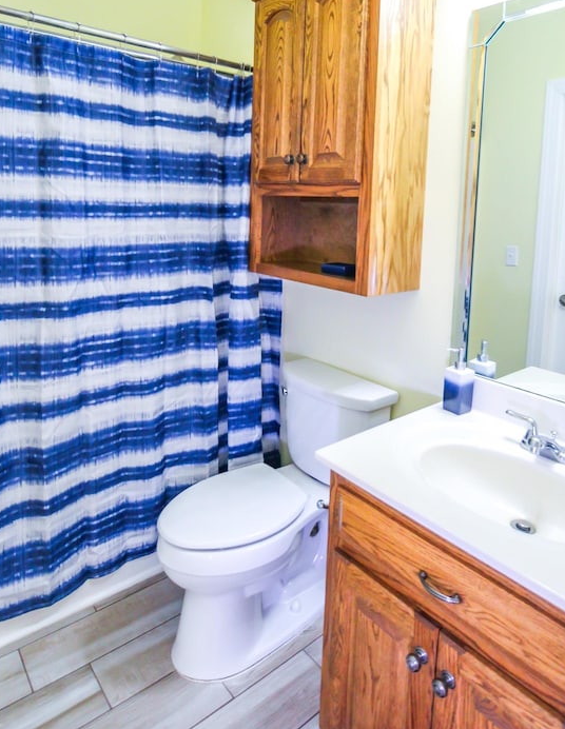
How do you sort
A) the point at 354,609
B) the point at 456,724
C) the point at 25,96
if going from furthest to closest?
the point at 25,96 → the point at 354,609 → the point at 456,724

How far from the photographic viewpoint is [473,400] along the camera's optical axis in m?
1.55

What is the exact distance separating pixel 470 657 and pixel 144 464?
4.26 ft

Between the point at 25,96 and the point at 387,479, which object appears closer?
the point at 387,479

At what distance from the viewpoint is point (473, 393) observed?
1542 mm

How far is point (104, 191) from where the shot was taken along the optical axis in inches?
67.9

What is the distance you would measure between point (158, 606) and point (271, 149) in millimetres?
1646

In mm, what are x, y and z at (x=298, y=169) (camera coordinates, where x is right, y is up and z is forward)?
(50, 600, 1647)

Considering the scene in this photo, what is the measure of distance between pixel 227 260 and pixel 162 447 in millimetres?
734

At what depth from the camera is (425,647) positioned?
3.61 ft

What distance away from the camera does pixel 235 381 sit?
210 centimetres

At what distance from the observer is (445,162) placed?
1539 mm

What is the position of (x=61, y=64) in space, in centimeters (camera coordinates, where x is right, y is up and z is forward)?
(-64, 87, 156)

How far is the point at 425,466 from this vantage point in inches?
51.4

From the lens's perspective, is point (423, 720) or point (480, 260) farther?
point (480, 260)

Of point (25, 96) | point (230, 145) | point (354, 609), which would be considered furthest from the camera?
point (230, 145)

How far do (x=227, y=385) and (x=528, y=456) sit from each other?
1196 mm

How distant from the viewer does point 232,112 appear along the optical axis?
1.92 meters

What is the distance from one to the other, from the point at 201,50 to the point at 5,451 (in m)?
1.96

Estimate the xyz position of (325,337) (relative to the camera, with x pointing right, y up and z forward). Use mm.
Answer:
(162, 103, 2062)

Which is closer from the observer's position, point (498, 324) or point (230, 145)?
point (498, 324)

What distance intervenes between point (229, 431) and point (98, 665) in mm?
857

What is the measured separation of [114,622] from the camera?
195cm
